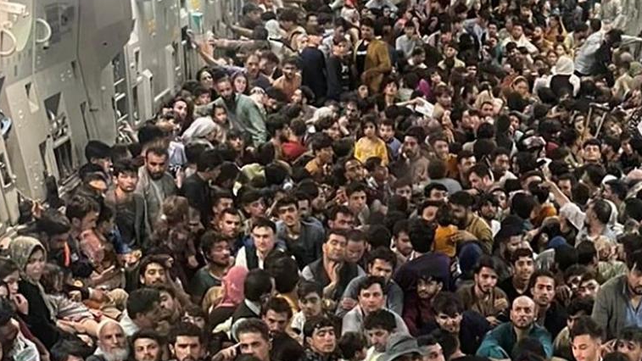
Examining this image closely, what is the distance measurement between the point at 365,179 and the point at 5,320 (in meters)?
2.74

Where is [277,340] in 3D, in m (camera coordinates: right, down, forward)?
(-0.17, 0.65, 4.32)

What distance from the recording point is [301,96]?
9.48 meters

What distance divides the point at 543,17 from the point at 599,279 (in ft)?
33.3

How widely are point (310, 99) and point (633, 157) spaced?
3.27 meters

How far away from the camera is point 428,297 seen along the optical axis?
4853 millimetres

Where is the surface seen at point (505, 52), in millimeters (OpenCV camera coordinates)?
(2066, -1433, 11881)

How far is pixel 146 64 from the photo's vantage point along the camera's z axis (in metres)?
9.54

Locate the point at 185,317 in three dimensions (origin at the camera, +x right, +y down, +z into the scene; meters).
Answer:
(-0.60, 0.61, 4.73)

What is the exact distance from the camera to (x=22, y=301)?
185 inches

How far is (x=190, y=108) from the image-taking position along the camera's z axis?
339 inches

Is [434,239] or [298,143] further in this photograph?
[298,143]

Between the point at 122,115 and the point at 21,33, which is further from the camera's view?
the point at 122,115

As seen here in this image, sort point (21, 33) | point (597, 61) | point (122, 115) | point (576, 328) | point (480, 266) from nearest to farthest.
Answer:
point (576, 328), point (480, 266), point (21, 33), point (122, 115), point (597, 61)

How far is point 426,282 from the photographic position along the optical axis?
4.87 metres

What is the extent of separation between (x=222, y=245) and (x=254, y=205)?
482 mm

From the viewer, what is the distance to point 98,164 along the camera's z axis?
6960 mm

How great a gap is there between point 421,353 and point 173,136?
416 cm

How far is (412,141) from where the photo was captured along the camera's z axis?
23.6 feet

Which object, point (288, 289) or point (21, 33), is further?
point (21, 33)

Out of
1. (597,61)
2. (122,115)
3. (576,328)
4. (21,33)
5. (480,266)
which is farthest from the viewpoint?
(597,61)

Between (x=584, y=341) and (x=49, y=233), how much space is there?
9.24 feet

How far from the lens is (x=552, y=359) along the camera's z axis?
4.27m
